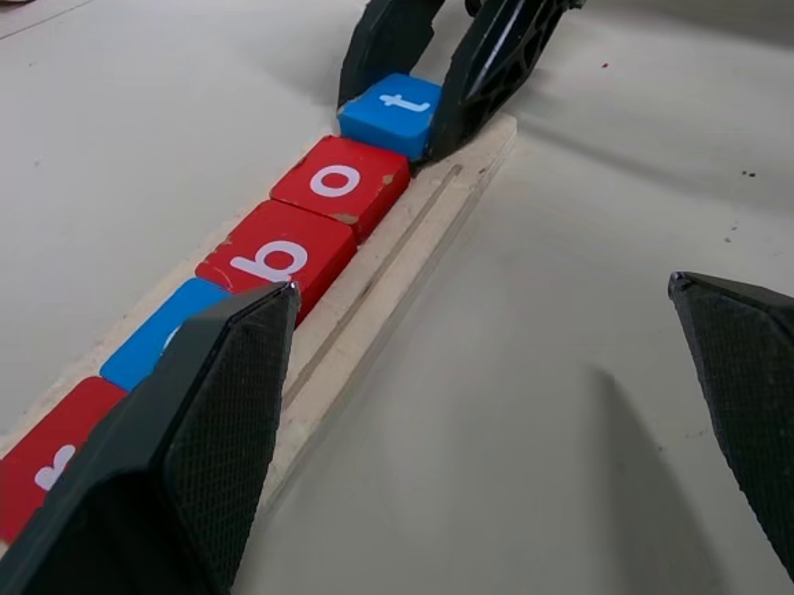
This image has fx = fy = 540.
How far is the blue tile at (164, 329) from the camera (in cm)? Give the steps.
Actual size ≈ 3.0 cm
Endpoints: (112, 382), (212, 283)
Size in the image = √((212 - 112)² + (382 - 283)²) = 141 px
Depth = focal length · actual size / size in the image = 540 · 3.0 / 141 = 11.5 cm
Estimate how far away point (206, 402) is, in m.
0.06
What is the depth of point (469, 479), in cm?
10.9
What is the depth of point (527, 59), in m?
0.18
